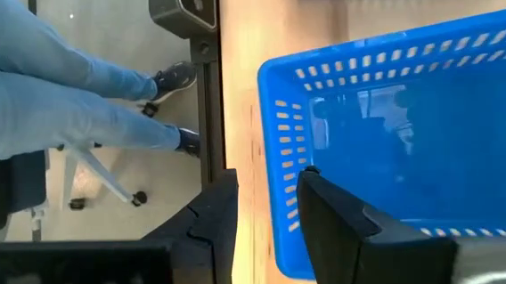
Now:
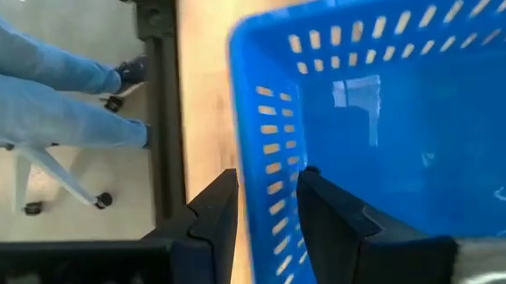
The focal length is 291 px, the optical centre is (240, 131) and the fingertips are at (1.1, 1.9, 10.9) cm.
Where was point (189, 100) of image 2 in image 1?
[228, 108]
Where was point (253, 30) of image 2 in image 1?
[275, 67]
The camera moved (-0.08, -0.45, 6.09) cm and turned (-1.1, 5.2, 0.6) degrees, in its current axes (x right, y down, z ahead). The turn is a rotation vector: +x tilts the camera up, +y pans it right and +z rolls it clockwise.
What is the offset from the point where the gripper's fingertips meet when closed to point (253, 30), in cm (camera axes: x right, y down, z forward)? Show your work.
In image 1: (275, 67)
Lens distortion: small
With the camera's turn undone = (275, 67) rotated by (1.1, -5.2, -0.6) degrees = (248, 61)
Disparity in y = 61 − 30 = 31 px
Pixels from centre = 61 − 131 = -70 px
Depth = (focal length × move down − pixels from centre × move ahead) / disparity = (291 × (-0.45) − (-70) × 6.09) / 31 = (-130.95 − (-426.3)) / 31 = 295.35 / 31 = 9.5 cm
Right of the camera = (x − centre x) × depth / focal length = (253 − 240) × 9.5 / 291 = 0.4 cm
Down from the camera = (y − centre y) × depth / focal length = (30 − 131) × 9.5 / 291 = -3.3 cm
Offset = (right, down, depth) − fingertips = (0.4, -3.3, 9.5) − (1.1, 1.9, 10.9) = (-0.7, -5.2, -1.4) cm
Between the fingers? no
